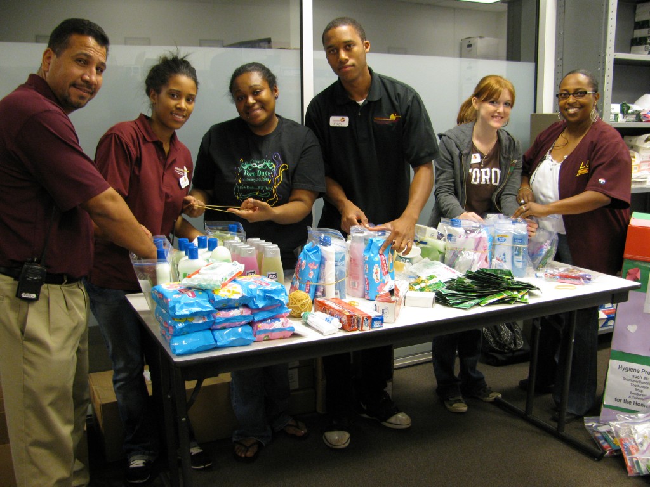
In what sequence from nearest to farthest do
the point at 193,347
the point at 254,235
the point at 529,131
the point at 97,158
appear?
the point at 193,347, the point at 97,158, the point at 254,235, the point at 529,131

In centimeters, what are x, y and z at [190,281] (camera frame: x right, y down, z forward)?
(-40, 12, 161)

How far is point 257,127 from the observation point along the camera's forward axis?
239 centimetres

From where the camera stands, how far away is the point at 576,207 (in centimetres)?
258

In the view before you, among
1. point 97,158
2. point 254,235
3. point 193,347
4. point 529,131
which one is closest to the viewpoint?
point 193,347

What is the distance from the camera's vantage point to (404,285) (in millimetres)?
2057

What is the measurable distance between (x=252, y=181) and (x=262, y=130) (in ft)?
0.78

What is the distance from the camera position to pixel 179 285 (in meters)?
1.63

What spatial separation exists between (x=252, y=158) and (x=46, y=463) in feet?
4.57

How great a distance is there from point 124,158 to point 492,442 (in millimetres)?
2107

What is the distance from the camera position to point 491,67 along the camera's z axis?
12.0 feet

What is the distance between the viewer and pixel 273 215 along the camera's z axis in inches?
89.3

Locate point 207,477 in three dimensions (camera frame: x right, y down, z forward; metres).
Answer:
(-0.51, 1.02, 2.33)

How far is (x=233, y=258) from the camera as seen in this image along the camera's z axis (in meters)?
1.91

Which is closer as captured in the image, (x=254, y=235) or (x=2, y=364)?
(x=2, y=364)

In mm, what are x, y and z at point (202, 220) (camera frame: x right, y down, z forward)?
(-682, -125, 2971)

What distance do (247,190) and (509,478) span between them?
169cm

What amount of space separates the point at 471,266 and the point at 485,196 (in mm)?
694

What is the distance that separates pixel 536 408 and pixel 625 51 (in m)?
2.77

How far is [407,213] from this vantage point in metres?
2.38

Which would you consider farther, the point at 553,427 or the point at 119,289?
the point at 553,427

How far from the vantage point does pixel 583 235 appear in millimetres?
2725

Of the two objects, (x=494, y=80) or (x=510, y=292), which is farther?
(x=494, y=80)
